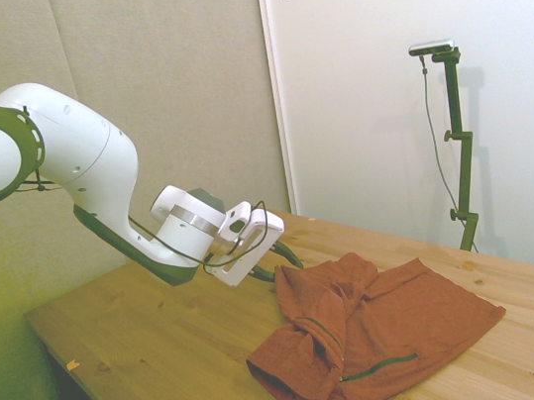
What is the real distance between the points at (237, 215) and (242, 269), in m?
0.139
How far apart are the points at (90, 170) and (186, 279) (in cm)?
27.4
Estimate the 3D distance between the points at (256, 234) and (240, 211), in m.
0.061
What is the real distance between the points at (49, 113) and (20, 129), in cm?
7.0
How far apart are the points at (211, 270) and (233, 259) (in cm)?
5.6
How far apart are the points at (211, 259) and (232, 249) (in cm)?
7.1
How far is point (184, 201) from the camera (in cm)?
71.5
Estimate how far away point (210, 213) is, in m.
0.712
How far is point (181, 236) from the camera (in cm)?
69.0
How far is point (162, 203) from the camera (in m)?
0.759
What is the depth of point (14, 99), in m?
0.457
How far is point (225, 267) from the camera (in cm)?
86.8
